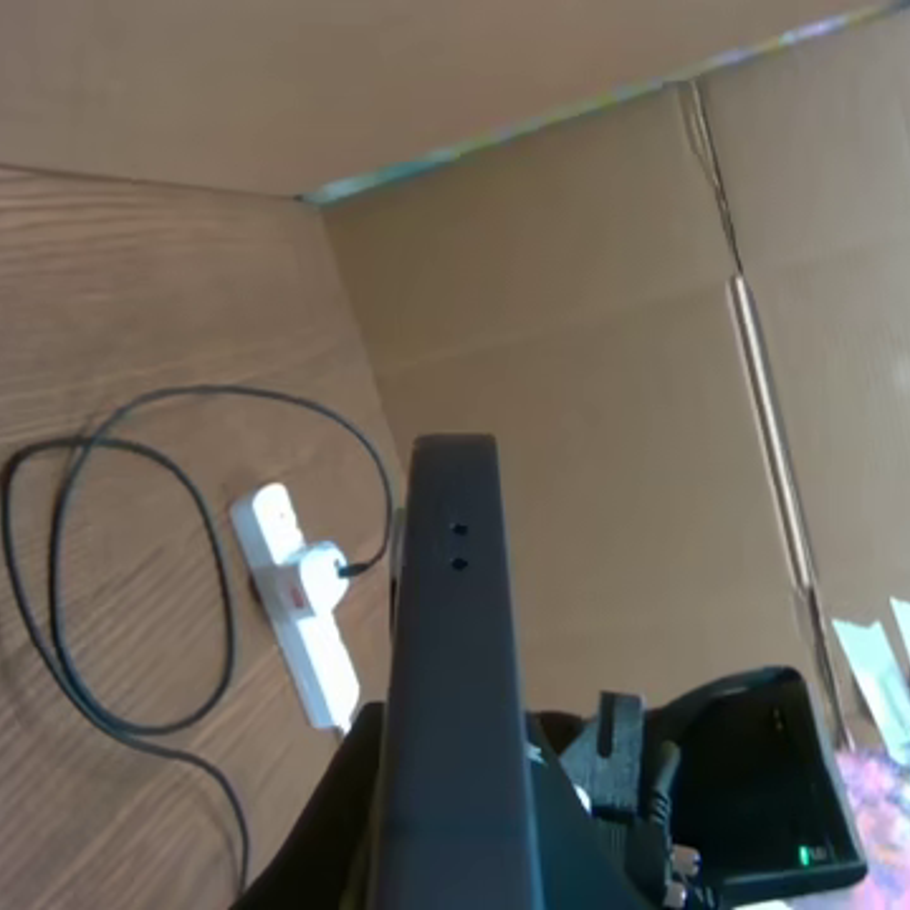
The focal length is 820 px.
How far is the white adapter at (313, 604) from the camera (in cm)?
67.5
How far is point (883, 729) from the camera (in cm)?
100.6
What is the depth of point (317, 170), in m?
0.81
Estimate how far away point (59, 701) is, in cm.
44.2
